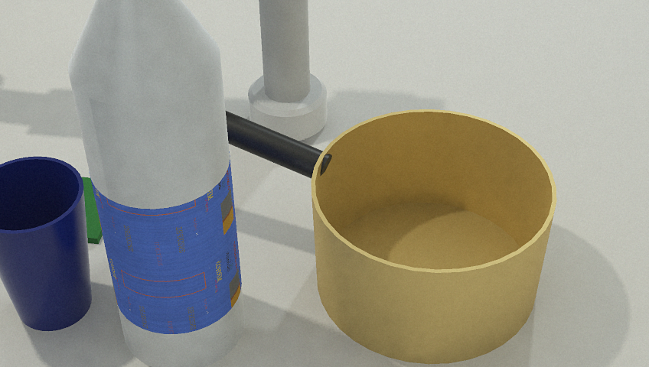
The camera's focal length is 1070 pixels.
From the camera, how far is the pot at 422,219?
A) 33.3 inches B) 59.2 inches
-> A
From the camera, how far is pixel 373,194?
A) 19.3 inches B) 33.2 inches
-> B
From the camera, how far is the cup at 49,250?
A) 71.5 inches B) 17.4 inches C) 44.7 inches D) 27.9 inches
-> D
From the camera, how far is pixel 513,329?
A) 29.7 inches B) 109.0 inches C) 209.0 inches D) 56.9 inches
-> A
